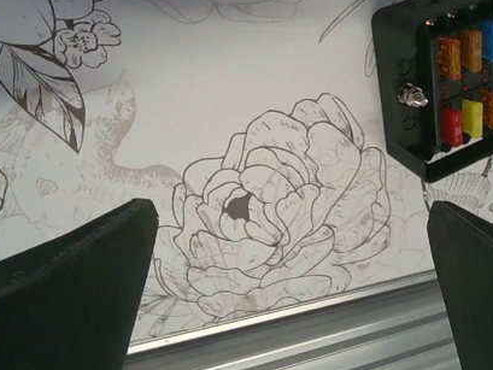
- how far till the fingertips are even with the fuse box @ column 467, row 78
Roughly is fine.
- Approximately 4 in
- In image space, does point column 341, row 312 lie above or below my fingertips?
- Below
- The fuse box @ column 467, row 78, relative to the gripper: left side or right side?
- Right
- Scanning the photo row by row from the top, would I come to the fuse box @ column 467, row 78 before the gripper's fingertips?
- Yes
